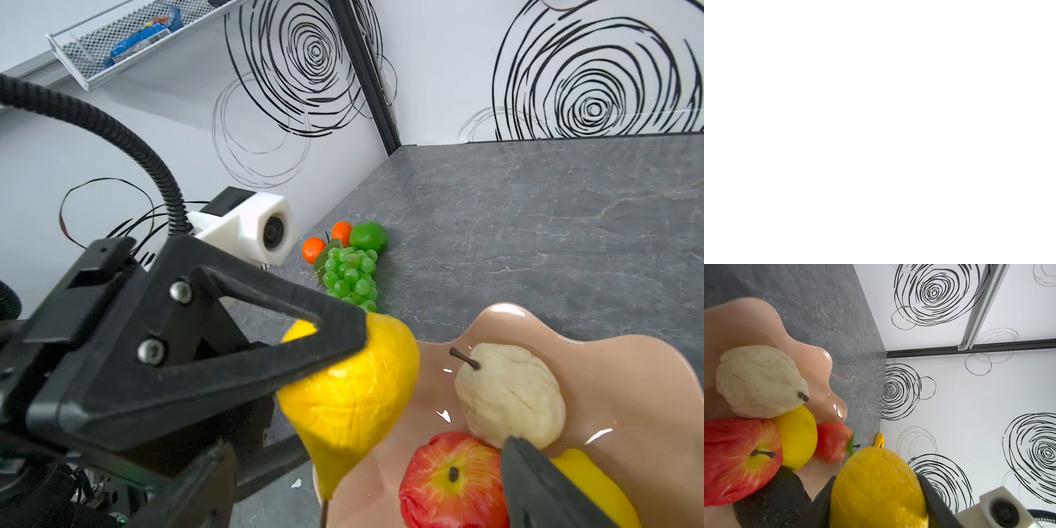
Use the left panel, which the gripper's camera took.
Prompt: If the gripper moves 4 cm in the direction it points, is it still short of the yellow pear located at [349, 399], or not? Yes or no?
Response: no

